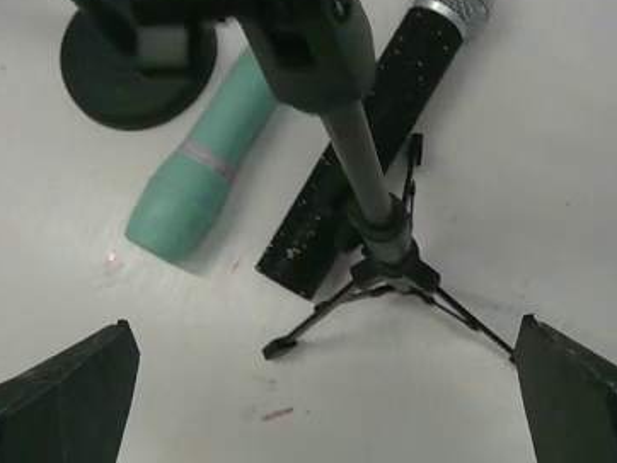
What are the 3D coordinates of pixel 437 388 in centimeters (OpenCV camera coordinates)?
(7.5, 9.2, 38.4)

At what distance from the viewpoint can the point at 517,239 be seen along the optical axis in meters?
0.40

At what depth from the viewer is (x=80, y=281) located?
44.6 centimetres

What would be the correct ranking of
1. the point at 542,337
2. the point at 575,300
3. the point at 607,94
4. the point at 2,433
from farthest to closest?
1. the point at 607,94
2. the point at 575,300
3. the point at 542,337
4. the point at 2,433

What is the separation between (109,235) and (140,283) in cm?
4.0

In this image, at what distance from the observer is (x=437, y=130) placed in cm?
42.1

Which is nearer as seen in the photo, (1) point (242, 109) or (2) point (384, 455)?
(2) point (384, 455)

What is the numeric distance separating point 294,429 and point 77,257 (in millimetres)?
183

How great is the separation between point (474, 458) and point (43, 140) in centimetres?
35.3

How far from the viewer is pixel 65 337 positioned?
43.9cm

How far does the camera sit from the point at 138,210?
0.41m

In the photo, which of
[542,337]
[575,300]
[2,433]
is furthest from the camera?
[575,300]

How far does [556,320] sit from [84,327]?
0.964 ft

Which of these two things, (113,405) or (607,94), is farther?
(607,94)

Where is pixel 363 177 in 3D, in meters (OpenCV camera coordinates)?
(0.016, -0.015, 0.195)

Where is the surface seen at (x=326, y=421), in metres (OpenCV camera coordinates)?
(0.011, 0.112, 0.392)

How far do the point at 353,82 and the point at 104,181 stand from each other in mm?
365

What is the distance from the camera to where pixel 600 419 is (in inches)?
3.77

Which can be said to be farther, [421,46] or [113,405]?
[421,46]

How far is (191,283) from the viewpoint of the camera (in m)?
0.43

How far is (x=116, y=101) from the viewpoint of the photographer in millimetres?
455

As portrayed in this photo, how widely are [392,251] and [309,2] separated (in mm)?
174

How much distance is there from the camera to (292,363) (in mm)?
405
